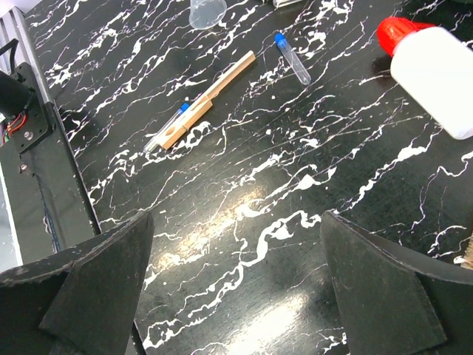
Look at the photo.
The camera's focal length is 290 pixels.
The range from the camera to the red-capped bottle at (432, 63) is 26.9 centimeters.
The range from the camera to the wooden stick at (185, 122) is 38.2 centimeters.
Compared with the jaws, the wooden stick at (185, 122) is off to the left.
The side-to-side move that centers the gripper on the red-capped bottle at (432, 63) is 18.4 centimeters right.
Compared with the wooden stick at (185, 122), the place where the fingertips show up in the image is lower.
